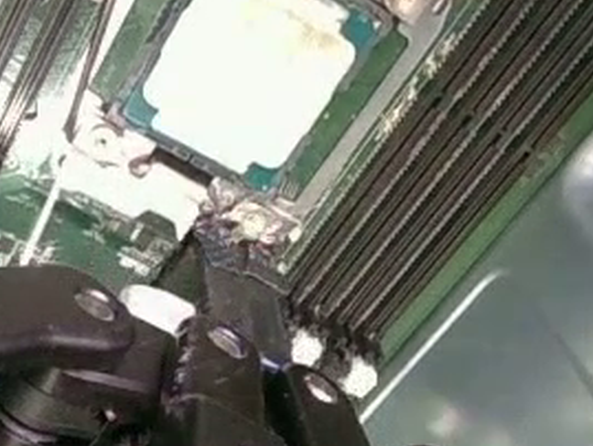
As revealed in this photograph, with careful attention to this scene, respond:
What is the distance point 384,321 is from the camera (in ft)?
0.89

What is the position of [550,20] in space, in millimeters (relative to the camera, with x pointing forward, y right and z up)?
(238, 62, 49)

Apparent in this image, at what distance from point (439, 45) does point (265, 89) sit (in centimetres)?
4.6

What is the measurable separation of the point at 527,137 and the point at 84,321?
0.17m

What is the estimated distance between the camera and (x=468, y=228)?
25.8cm

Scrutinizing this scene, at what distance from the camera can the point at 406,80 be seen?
24.0 cm

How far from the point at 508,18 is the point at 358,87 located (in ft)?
0.13

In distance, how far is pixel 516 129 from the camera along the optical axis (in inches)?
9.83

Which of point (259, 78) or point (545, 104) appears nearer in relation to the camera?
point (259, 78)

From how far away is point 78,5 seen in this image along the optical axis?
0.22 meters

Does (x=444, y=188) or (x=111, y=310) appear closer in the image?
(x=111, y=310)

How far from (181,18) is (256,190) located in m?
0.05

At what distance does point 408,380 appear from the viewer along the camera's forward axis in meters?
0.27

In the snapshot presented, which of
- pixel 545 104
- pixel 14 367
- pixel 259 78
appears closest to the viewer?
pixel 14 367

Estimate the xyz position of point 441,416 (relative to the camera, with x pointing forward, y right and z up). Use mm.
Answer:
(251, 41, -54)

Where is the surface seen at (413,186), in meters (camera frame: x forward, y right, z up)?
(0.251, 0.031, 0.009)

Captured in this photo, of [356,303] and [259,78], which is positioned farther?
[356,303]

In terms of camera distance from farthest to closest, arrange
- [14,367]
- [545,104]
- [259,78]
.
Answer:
[545,104], [259,78], [14,367]

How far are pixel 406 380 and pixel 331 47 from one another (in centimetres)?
10.6

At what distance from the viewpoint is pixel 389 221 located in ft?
0.84

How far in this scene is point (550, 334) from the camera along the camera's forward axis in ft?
0.76

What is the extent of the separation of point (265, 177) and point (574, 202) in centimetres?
8.3

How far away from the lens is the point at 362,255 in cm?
25.9
